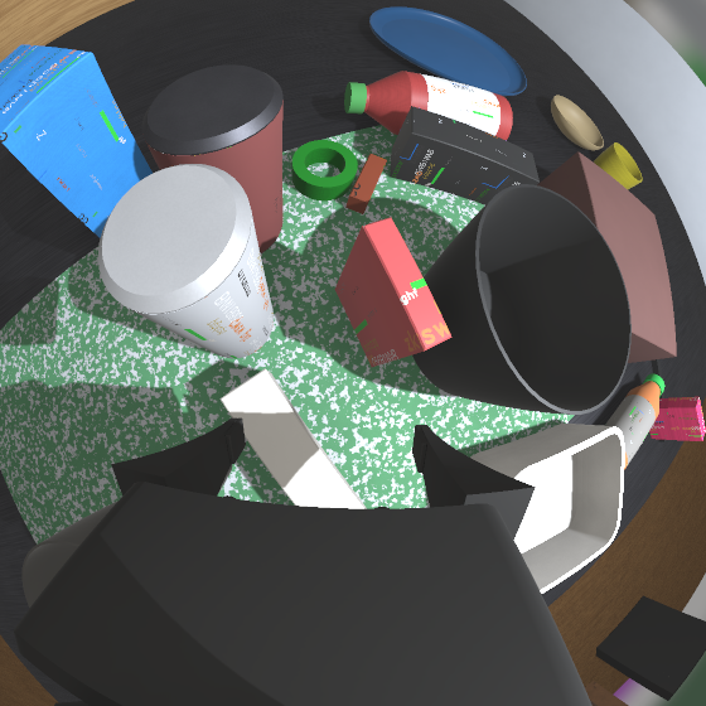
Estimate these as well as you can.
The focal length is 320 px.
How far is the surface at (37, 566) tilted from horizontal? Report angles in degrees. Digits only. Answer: 90
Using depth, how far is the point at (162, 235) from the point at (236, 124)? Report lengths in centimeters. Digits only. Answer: 6
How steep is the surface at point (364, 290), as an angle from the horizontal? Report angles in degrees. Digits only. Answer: 90
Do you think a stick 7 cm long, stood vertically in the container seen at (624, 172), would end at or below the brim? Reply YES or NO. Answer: NO
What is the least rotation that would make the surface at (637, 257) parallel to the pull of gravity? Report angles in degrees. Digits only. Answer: 90
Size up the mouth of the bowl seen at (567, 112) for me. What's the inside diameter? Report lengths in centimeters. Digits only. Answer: 10
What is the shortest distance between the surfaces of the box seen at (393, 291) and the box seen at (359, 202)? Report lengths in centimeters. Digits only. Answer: 6
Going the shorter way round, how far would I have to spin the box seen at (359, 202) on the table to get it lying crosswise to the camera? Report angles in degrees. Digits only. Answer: 70
